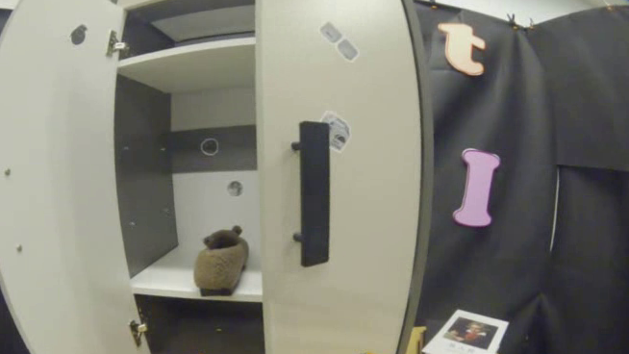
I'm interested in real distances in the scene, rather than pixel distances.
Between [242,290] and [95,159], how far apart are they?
0.34 metres

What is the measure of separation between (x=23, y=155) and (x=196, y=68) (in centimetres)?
36.6

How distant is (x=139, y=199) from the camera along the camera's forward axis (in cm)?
53.0

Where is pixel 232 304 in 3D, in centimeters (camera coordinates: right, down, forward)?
(-20.9, 36.6, 70.4)

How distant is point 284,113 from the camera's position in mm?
286

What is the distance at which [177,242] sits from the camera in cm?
70.4

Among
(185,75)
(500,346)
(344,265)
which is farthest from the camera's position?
(500,346)

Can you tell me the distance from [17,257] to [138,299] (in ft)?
0.96

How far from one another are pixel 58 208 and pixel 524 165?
129.9 cm

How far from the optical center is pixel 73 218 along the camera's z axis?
321 mm

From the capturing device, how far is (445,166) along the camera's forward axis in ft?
3.31

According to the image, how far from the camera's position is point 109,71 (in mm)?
410

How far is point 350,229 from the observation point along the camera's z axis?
34.6 cm

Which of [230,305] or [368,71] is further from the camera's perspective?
[230,305]

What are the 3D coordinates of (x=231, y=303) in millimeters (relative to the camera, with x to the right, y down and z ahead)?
(-211, 363, 703)

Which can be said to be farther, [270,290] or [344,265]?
[344,265]

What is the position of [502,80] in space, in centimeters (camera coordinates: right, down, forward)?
(72.0, -46.4, 96.7)

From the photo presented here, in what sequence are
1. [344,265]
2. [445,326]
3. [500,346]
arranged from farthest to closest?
1. [500,346]
2. [445,326]
3. [344,265]

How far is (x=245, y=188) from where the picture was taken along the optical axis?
727mm

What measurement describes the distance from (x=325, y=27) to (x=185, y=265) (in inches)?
21.70

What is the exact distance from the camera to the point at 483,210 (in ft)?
3.25

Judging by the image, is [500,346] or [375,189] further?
[500,346]

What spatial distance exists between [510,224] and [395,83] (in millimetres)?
898
